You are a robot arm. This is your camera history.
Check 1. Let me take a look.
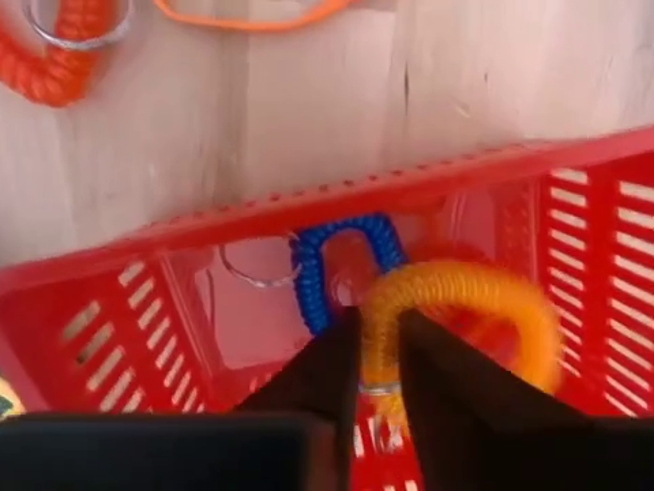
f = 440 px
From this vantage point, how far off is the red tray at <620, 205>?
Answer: roughly 113 millimeters
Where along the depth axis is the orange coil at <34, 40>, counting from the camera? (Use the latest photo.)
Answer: roughly 117 millimeters
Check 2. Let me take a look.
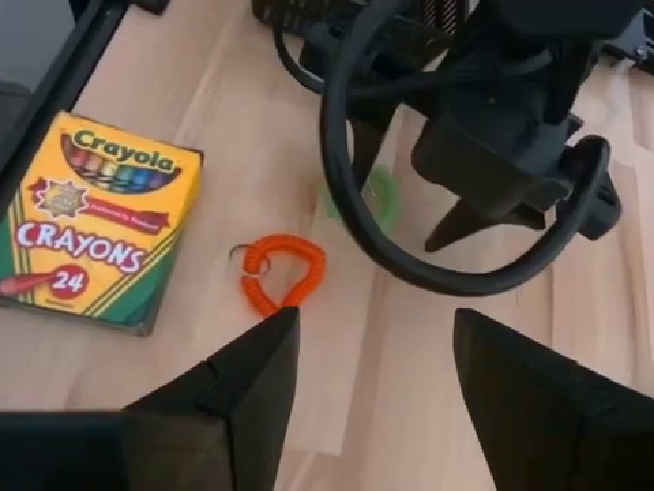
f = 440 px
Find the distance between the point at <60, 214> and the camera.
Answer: roughly 211 millimeters
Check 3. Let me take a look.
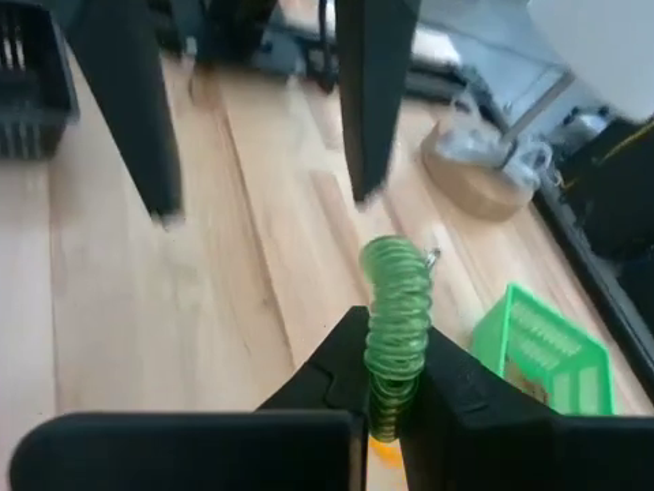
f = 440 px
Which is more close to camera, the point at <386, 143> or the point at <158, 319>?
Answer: the point at <386, 143>
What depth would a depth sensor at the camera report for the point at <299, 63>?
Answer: roughly 453 millimeters
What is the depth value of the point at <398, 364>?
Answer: roughly 74 millimeters
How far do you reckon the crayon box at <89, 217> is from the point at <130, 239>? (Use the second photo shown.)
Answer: roughly 21 millimeters
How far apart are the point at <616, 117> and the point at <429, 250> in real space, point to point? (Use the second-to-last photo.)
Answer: roughly 266 millimeters
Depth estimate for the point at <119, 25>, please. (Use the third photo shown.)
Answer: roughly 79 millimeters
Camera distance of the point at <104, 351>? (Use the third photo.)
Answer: roughly 258 millimeters
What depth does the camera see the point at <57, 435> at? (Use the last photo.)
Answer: roughly 36 millimeters
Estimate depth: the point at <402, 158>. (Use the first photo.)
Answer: roughly 137 millimeters
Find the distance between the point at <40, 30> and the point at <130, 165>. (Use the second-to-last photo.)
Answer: roughly 129 millimeters
